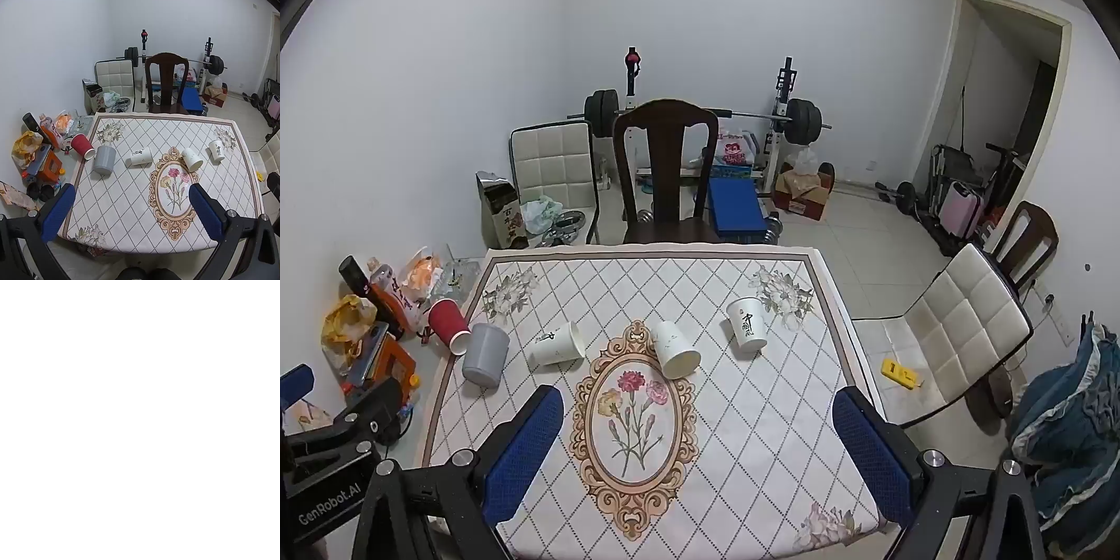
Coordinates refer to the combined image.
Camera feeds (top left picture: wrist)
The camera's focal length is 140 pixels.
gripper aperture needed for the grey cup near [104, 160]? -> The physical width of the grey cup near [104, 160] comes out to 3.1 inches.
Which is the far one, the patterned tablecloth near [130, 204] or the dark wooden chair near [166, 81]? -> Given the patterned tablecloth near [130, 204] and the dark wooden chair near [166, 81], the farther one from the lens is the dark wooden chair.
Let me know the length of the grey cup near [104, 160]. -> The overall length of the grey cup near [104, 160] works out to 4.8 inches.
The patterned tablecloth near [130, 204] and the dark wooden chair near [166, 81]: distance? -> Between the patterned tablecloth near [130, 204] and the dark wooden chair near [166, 81], the distance is 45.0 inches.
